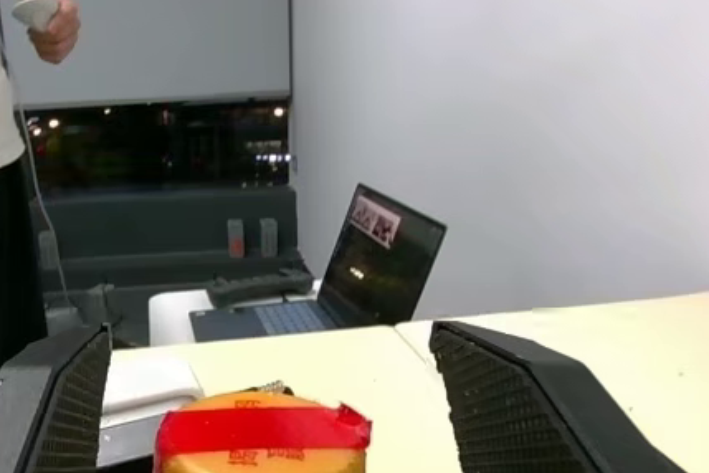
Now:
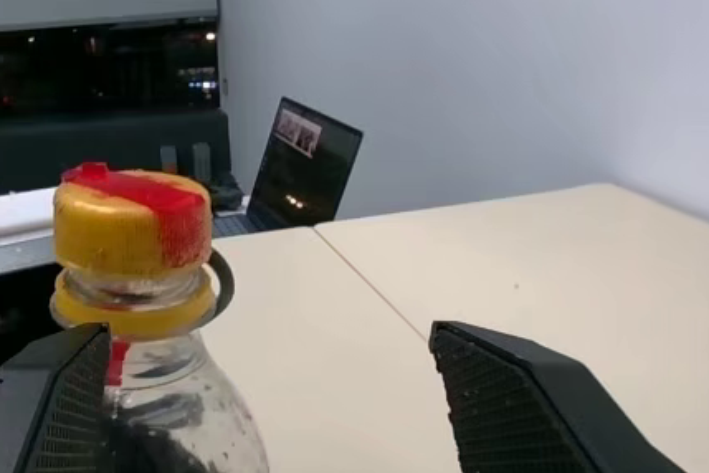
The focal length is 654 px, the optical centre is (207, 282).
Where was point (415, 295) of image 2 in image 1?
hidden
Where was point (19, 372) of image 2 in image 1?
on the gripper
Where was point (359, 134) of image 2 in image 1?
[442, 228]
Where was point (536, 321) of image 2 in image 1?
hidden
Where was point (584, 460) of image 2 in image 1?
on the gripper
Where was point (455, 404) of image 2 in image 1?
on the gripper
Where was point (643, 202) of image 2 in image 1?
out of view
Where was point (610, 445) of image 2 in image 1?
on the gripper
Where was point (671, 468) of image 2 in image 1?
on the gripper
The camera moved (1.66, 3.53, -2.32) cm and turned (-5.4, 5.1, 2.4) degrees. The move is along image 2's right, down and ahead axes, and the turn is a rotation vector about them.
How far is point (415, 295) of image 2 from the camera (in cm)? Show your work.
Match in image 1: hidden, so can't triangulate
Estimated depth ~ 53.4 cm
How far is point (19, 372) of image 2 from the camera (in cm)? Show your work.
Match in image 1: it moves with the camera, so can't triangulate
Estimated depth ~ 7.8 cm
